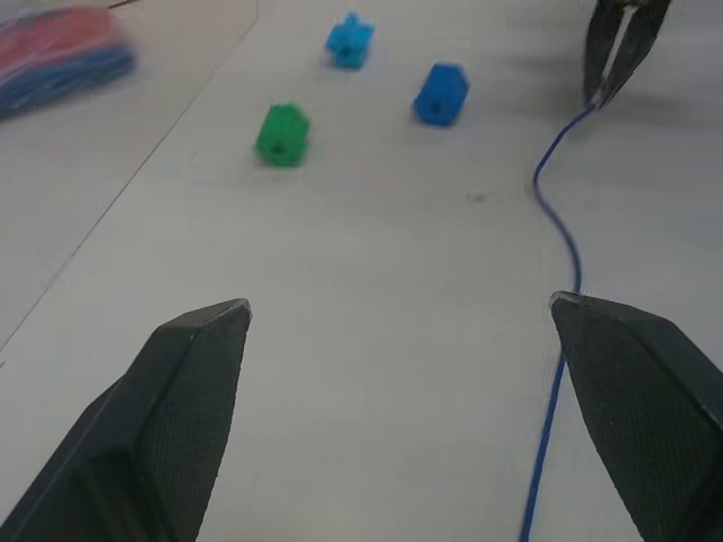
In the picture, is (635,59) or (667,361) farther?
(635,59)

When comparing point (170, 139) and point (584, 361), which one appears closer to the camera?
point (584, 361)

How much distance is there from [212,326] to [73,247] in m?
0.248

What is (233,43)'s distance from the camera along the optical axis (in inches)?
15.83

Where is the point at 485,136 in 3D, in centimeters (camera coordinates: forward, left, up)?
(28.5, -7.9, 8.6)

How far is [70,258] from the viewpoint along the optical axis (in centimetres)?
26.7

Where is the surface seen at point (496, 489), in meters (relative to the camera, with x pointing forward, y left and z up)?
(0.161, -0.049, -0.081)

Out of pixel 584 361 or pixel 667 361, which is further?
pixel 584 361

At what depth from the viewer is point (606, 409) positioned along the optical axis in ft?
0.261

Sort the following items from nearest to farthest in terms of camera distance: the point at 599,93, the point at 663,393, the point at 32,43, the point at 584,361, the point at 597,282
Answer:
the point at 663,393, the point at 584,361, the point at 597,282, the point at 599,93, the point at 32,43

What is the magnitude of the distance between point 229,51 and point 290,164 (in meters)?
0.180

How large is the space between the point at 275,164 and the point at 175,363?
9.56 inches

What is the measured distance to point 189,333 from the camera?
72 millimetres

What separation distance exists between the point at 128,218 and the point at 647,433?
0.295 m

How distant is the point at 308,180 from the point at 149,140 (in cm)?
14.2

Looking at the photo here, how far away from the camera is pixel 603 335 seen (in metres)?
0.080

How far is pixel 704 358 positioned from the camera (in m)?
0.066

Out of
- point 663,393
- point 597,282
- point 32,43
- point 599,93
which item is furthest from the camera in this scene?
point 32,43

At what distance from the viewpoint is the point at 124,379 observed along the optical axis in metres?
0.064

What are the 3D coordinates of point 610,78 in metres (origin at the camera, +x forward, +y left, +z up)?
(0.255, -0.144, 0.111)

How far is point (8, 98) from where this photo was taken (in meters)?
0.343

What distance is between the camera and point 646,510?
69 mm
